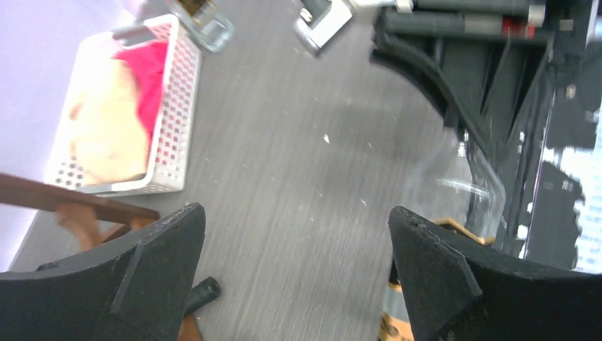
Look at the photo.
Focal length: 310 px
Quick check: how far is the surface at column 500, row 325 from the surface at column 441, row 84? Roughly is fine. 172 mm.
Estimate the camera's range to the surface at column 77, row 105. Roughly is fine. 483 mm.
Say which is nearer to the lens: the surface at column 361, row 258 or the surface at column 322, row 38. The surface at column 322, row 38.
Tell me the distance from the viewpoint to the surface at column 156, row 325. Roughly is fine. 100 mm.
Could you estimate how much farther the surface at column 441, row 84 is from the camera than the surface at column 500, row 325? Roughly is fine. 137 mm.
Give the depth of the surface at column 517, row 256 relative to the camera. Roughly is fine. 329 mm.
